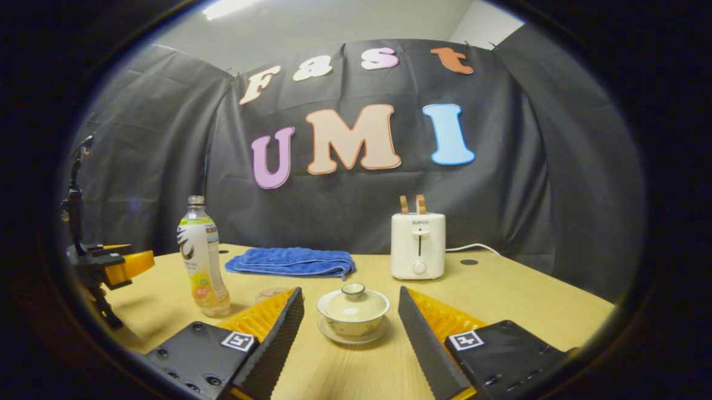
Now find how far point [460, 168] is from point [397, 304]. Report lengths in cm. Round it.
60 centimetres.
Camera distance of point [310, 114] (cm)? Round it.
84 centimetres.
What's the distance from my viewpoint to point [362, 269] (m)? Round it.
0.54 metres.
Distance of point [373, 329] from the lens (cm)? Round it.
19 centimetres.
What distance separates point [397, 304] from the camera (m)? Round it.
0.29 metres.
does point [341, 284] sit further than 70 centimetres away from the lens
Nope.
